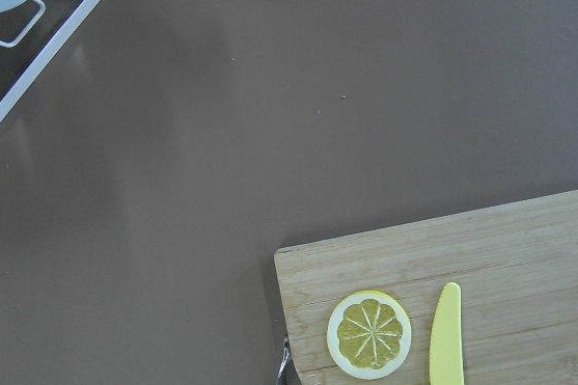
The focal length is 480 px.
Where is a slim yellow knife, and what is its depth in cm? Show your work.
Pixel: (445, 352)
Opposite edges: (431, 341), (461, 340)
Size in the image = sqrt((461 - 431)^2 + (341 - 340)^2) = 30 px
Real size: about 2.0 cm
Distance = focal length * real size / size in the image = 480 * 2.0 / 30 = 32.0 cm
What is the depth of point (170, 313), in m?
0.358
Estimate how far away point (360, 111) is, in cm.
36.9
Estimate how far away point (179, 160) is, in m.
0.371
